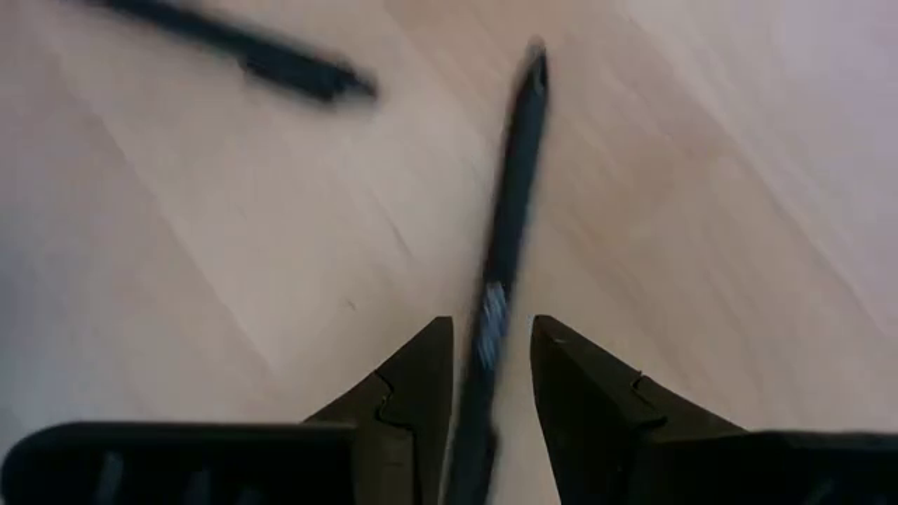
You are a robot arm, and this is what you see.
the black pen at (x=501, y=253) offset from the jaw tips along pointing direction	1.3 cm
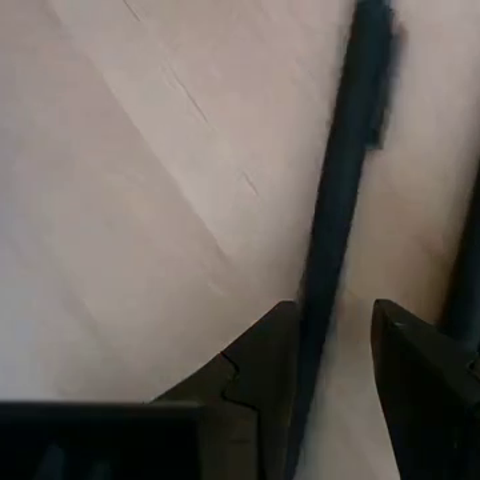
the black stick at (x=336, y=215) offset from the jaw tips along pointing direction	0.7 cm
